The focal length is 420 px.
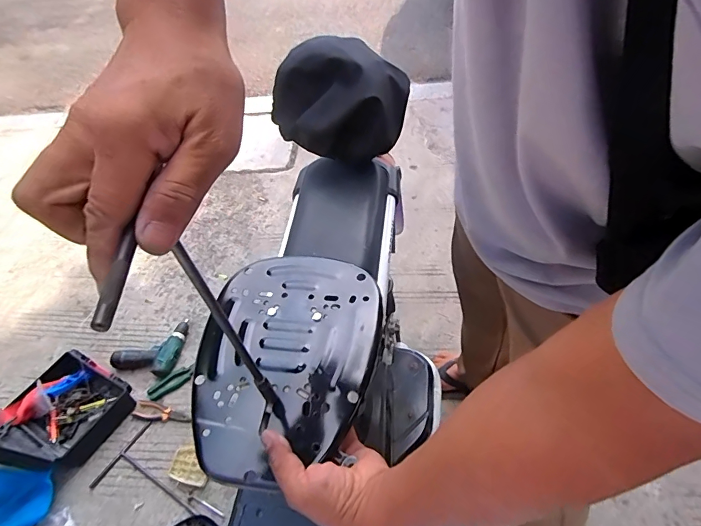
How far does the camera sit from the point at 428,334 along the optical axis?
1285 mm

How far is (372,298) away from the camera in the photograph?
552mm

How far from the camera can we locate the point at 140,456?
109.7cm

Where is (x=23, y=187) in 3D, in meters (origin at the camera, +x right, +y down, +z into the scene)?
(-0.170, -0.039, 0.216)

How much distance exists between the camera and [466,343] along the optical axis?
3.277 feet

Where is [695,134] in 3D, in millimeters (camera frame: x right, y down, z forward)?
(139, -52, 173)

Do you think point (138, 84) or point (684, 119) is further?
point (138, 84)

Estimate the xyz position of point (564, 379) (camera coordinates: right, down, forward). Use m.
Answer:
(0.115, 0.063, 0.230)

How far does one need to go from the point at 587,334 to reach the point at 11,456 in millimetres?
1184

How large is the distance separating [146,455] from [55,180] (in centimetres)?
110.6

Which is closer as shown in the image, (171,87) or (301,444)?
(171,87)

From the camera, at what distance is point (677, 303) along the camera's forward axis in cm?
16.4

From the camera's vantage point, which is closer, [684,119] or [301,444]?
[684,119]

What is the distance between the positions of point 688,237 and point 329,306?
1.312 ft

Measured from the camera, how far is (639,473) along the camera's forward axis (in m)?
0.218

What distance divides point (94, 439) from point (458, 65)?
4.190 ft

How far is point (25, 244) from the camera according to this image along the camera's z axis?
1720mm

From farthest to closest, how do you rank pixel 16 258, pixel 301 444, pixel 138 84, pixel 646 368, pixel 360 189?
1. pixel 16 258
2. pixel 360 189
3. pixel 301 444
4. pixel 138 84
5. pixel 646 368

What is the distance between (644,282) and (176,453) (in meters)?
1.179

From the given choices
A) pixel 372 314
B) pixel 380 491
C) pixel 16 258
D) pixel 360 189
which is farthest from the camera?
pixel 16 258

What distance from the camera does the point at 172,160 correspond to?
22.9 centimetres

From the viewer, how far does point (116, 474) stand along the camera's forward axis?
107.0cm

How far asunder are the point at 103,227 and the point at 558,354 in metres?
0.262
